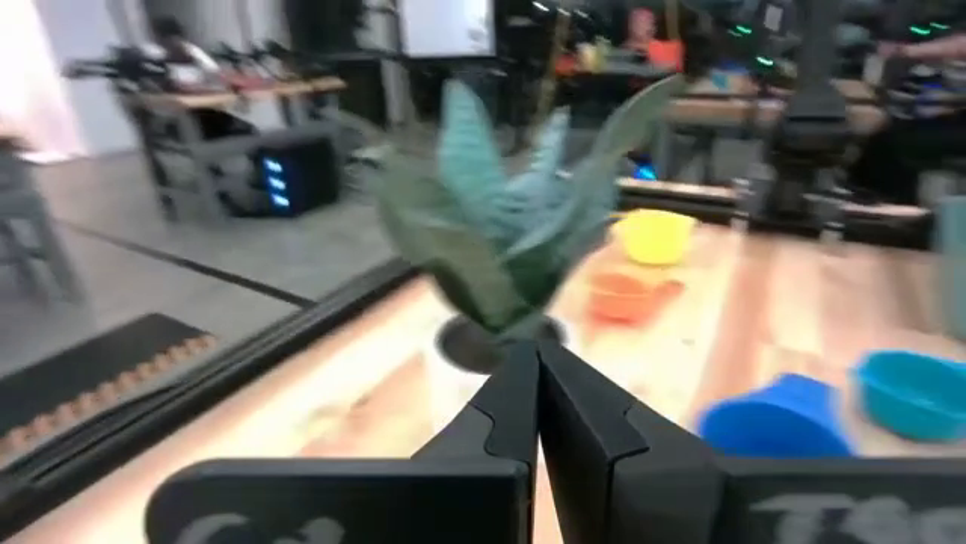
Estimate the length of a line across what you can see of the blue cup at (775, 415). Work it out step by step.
Actual size ≈ 7.3 cm
Opposite edges: (705, 415), (833, 415)
Size in pixels = 833 - 705 = 128 px
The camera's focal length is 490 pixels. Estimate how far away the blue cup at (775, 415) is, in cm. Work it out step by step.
Depth = focal length × actual size / size in pixels = 490 × 7.3 / 128 = 27.9 cm
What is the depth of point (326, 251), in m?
2.75
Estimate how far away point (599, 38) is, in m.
3.84
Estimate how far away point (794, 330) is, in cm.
43.9
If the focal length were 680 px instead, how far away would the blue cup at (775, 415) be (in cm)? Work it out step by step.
Depth = focal length × actual size / size in pixels = 680 × 7.3 / 128 = 38.8 cm
